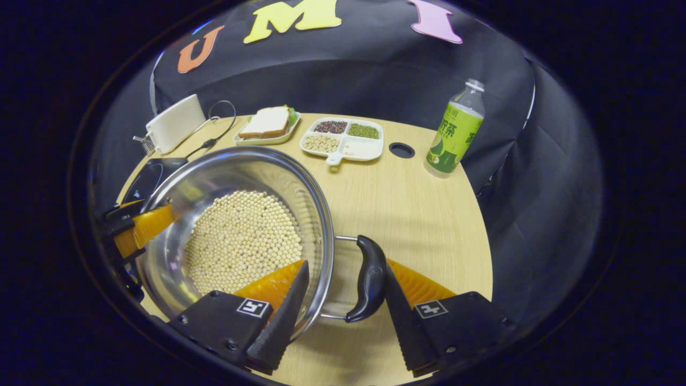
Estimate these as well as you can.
The distance from the camera to the pot at pixel (257, 166) comes out to 19.3 cm.
The distance from the camera to the green bottle at pixel (455, 132) comes out to 20.8 cm.
The distance from the camera to the surface at (460, 93) comes out to 17.4 cm.
